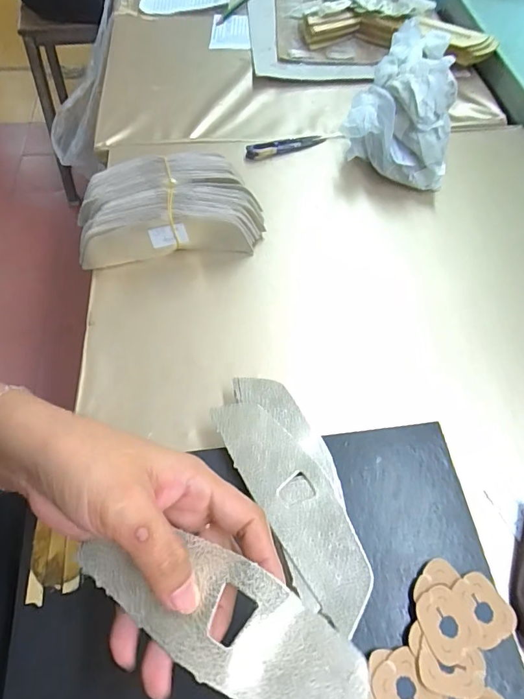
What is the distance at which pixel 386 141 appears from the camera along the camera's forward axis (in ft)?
1.59

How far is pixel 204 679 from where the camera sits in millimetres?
192

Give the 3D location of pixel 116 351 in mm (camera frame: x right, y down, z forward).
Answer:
(-132, 1, 407)

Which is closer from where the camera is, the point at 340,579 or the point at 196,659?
the point at 196,659

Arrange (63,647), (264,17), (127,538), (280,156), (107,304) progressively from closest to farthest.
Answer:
(127,538) → (63,647) → (107,304) → (280,156) → (264,17)

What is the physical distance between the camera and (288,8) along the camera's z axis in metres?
0.71

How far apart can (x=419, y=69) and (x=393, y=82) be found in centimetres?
4.3

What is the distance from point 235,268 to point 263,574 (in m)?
0.31

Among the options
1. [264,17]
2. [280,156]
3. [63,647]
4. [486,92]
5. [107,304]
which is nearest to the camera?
[63,647]

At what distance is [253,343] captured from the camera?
421 mm

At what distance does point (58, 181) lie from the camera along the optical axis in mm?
1538

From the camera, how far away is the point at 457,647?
0.27 m

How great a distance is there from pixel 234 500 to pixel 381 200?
40.3 cm

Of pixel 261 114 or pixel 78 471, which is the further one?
pixel 261 114

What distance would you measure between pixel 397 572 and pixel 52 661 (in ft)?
0.72

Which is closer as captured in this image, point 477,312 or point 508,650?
point 508,650

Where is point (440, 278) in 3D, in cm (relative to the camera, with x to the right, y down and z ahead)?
(17.9, -7.1, 45.0)

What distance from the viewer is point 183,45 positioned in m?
0.69

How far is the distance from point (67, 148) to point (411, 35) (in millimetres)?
643

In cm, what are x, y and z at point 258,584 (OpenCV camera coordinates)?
(-0.2, 10.7, 20.4)

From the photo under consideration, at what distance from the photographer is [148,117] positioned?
581mm

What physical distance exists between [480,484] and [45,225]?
5.459 feet

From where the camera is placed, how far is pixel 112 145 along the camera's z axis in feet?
1.79
